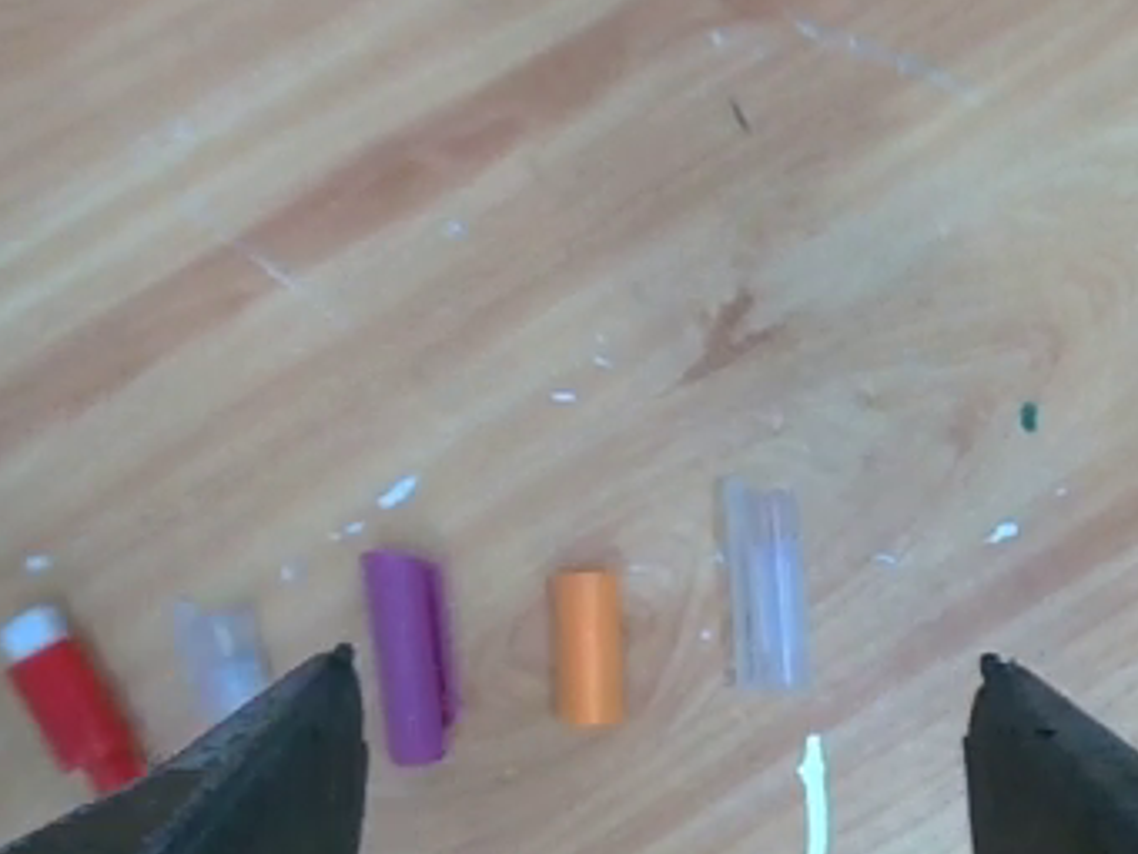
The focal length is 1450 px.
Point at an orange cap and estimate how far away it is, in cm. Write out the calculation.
Location: (580, 591)
Edges: (584, 569), (591, 723)
Size in pixels = √((591 − 584)² + (723 − 569)²) = 154 px
True size ≈ 3.0 cm
Distance from the camera = focal length × true size ÷ size in pixels = 1450 × 3.0 ÷ 154 = 28.2 cm
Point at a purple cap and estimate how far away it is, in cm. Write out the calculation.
Location: (413, 651)
Edges: (400, 550), (429, 762)
Size in pixels = √((429 − 400)² + (762 − 550)²) = 214 px
True size ≈ 4.1 cm
Distance from the camera = focal length × true size ÷ size in pixels = 1450 × 4.1 ÷ 214 = 27.8 cm
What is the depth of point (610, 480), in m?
0.295
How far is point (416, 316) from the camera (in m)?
0.292
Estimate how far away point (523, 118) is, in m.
0.297
